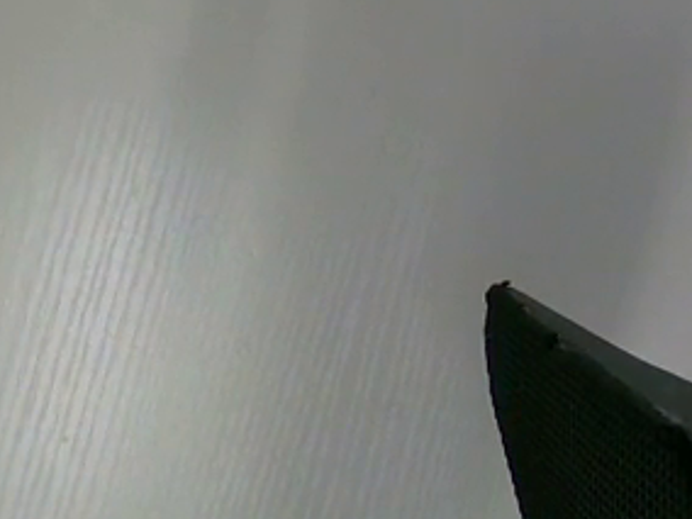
* **camera range to point [459, 154]:** 11.0 inches
* **farthest of point [547, 47] and point [607, 378]:** point [547, 47]
* **distance point [25, 188] to point [629, 67]:** 7.4 inches
* **Distance (point [81, 274], point [459, 154]):** 4.9 inches
